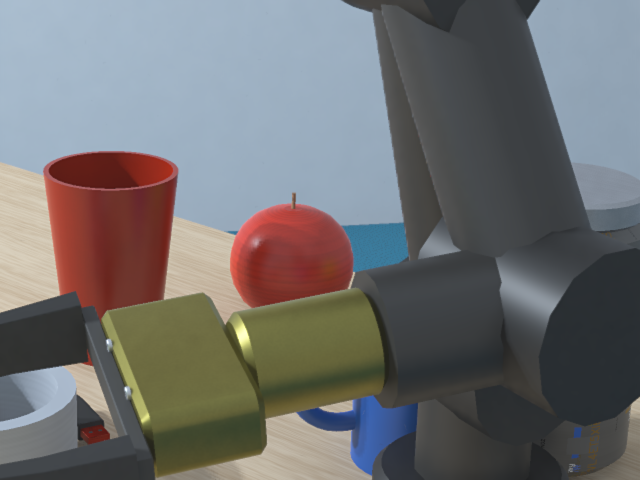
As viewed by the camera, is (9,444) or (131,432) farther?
(9,444)

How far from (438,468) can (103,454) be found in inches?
9.20

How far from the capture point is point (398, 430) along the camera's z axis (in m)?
0.763

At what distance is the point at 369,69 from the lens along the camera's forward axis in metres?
3.665

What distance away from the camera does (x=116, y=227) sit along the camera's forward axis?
85.4cm

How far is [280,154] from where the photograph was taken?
12.076ft

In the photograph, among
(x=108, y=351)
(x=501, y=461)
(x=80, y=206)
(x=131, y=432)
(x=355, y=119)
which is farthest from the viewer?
(x=355, y=119)

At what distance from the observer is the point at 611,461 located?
788mm

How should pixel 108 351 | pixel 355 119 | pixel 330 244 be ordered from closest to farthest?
pixel 108 351, pixel 330 244, pixel 355 119

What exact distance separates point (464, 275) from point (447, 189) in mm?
38

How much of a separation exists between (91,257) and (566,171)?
355 mm

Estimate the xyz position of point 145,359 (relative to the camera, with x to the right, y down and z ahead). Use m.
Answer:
(-0.063, 0.043, 0.552)

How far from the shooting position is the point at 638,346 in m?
0.581

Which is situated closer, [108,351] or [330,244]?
[108,351]

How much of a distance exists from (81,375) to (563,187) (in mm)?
388

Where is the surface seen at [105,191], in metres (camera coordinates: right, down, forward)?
(-0.118, -0.027, 0.843)

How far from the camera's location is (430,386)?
56.8cm

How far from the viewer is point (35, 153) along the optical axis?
3.530 m

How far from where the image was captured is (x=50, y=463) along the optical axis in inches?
19.73

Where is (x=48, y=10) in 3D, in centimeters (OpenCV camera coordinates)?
(-60.9, -51.5, 342.8)

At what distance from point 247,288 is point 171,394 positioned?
41.2cm

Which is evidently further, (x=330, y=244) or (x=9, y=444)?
(x=330, y=244)

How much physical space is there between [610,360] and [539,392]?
0.111 feet
